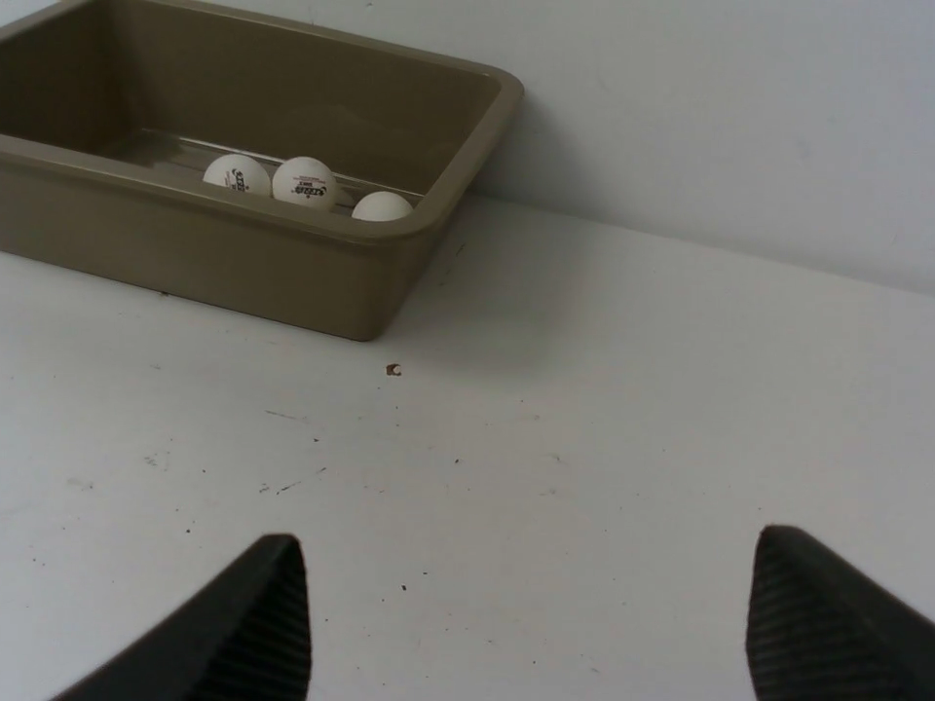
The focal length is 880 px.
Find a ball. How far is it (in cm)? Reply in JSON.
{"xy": [304, 183], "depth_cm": 53.3}
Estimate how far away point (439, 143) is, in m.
0.592
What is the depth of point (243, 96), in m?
0.607
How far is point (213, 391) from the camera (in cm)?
44.0
